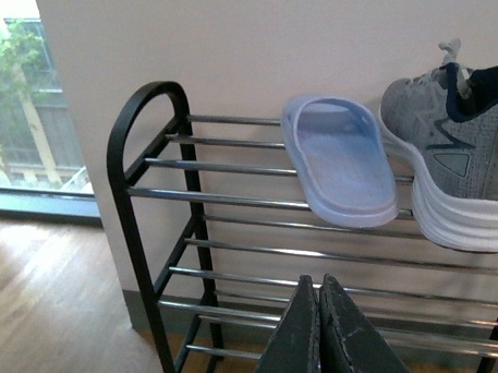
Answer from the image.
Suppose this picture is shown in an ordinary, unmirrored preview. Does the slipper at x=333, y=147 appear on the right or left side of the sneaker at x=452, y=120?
left

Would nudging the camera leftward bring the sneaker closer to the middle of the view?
no

